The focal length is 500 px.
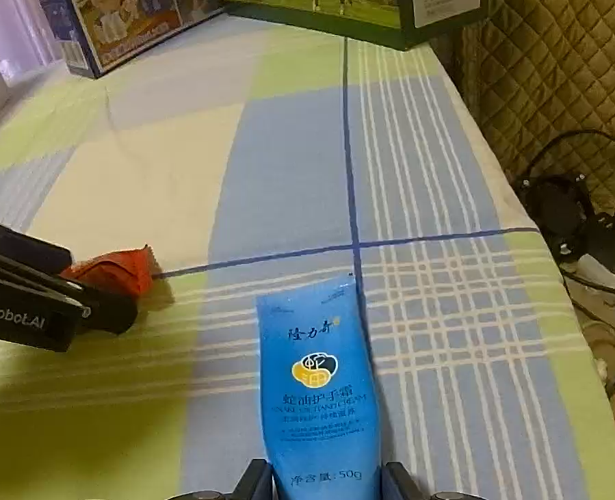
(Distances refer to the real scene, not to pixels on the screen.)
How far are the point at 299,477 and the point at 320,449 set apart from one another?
1.0cm

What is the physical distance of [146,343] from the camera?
0.223m

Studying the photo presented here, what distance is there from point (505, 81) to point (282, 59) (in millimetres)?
281

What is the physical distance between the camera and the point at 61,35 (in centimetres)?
48.6

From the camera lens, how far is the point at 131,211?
30.0 cm

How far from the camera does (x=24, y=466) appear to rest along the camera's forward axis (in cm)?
18.4

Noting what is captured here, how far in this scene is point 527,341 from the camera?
188 mm

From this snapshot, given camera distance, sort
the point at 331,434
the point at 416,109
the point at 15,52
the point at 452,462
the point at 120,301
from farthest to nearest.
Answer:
1. the point at 15,52
2. the point at 416,109
3. the point at 120,301
4. the point at 452,462
5. the point at 331,434

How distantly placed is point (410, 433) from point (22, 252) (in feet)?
0.645

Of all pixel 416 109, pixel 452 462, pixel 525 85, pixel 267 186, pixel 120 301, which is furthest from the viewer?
pixel 525 85

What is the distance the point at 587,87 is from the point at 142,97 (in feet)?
1.674

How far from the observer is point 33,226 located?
0.316m

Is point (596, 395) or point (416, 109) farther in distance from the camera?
point (416, 109)

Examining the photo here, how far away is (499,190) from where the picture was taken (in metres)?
0.256

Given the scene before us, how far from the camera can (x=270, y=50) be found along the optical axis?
1.450 ft

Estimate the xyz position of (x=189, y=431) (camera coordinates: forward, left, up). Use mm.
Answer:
(185, 46, -69)

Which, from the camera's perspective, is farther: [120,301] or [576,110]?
[576,110]

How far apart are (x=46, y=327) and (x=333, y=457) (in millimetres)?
106

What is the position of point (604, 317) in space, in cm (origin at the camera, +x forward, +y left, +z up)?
(52.9, -34.9, -6.6)

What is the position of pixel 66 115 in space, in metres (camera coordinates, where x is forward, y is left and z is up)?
(0.442, 0.228, 0.137)

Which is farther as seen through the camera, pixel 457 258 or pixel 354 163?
pixel 354 163

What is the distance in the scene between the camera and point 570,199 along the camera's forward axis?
2.021ft

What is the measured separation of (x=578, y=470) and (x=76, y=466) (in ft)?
0.635
